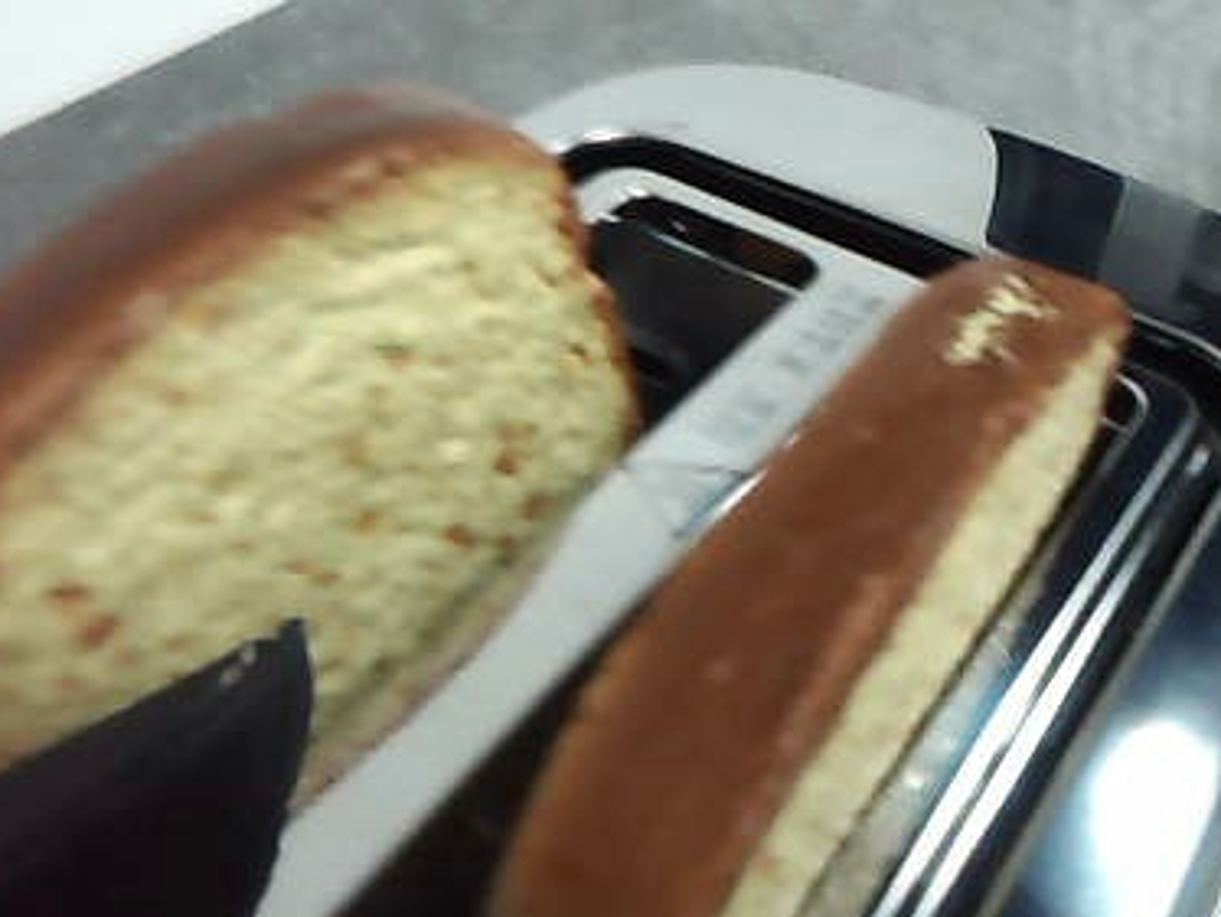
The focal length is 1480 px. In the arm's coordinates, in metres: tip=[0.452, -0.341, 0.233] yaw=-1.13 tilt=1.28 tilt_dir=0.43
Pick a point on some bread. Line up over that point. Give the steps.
Bread: at (311, 380)
Going straight down, the gripper lands at: (816, 667)
Error right in the image ≈ -0.057 m
Error up in the image ≈ 0.043 m
Image right, in the arm's axes = (cos(yaw), sin(yaw)) = (cos(-1.13), sin(-1.13)) = (0.427, -0.904)
Image up, in the arm's axes = (-sin(yaw), cos(yaw)) = (0.904, 0.427)
Move = error right × image right + error up × image up = -0.057 × (0.427, -0.904) + 0.043 × (0.904, 0.427) = (0.015, 0.070) m
New position = tip + move = (0.452, -0.341) + (0.015, 0.070) = (0.467, -0.271) m
Length of the move = √(0.015² + 0.070²) = 0.072 m
Lined up already (within 0.02 m)? 0.072 ≥ 0.02, so no
